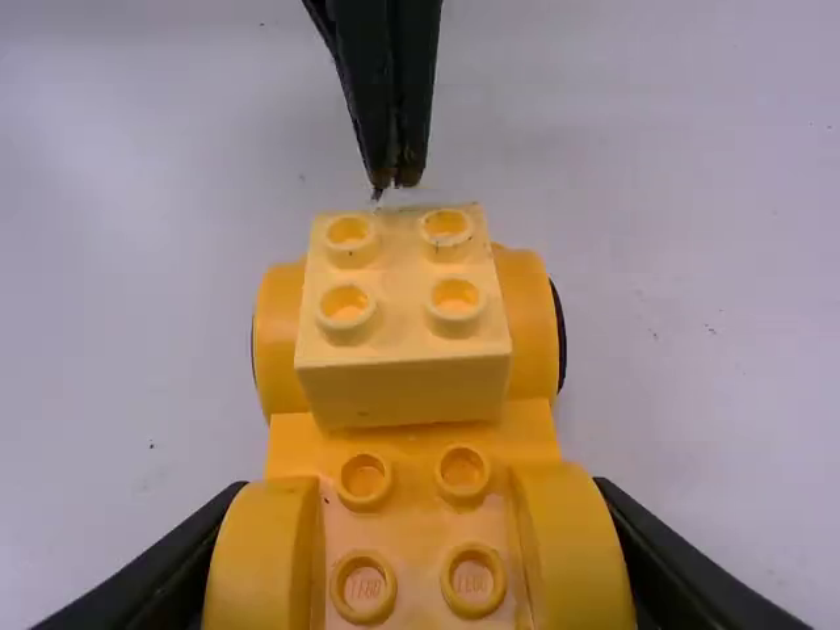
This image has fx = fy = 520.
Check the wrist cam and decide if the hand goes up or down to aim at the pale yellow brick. I'd say up.
